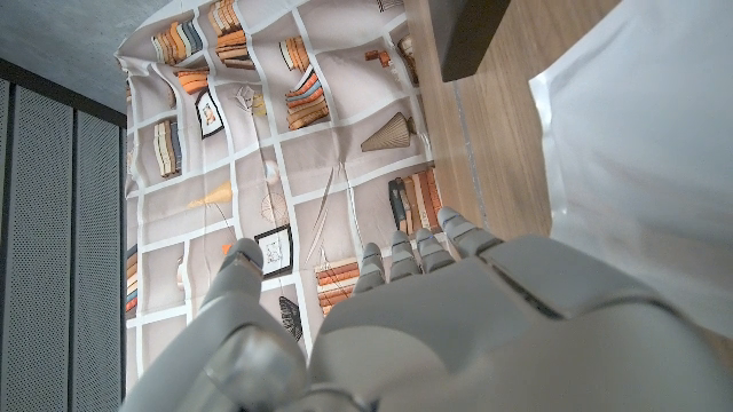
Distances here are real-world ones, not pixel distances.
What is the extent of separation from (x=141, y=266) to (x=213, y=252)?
8.86 inches

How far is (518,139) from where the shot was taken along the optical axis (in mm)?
187

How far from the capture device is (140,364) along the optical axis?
2.117 ft

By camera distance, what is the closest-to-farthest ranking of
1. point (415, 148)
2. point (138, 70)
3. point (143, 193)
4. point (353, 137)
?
point (415, 148) < point (353, 137) < point (143, 193) < point (138, 70)

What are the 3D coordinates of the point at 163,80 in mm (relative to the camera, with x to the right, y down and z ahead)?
(-596, -367, 770)

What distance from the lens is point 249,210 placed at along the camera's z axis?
0.637 meters

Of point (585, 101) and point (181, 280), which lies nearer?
point (585, 101)

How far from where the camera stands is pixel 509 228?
232 millimetres

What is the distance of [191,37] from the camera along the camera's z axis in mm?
786

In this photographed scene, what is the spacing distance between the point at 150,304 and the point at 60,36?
1072 millimetres

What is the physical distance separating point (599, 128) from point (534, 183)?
85mm

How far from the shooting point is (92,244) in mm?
1182

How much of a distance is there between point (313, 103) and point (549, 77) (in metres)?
0.613

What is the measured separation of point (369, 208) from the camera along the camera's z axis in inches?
23.13

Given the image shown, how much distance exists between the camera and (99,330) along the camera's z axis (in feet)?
3.696

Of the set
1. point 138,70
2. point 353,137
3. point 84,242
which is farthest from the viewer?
point 84,242

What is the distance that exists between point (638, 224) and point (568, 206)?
0.034 meters

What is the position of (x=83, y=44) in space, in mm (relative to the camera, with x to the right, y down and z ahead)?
(-1103, -616, 1014)

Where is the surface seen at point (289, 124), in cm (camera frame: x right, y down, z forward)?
(-18.0, -20.5, 64.2)

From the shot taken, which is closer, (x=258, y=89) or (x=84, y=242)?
(x=258, y=89)

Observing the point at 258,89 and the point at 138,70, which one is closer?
the point at 258,89

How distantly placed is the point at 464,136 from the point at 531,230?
0.161 meters

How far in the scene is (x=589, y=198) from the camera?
10.9cm
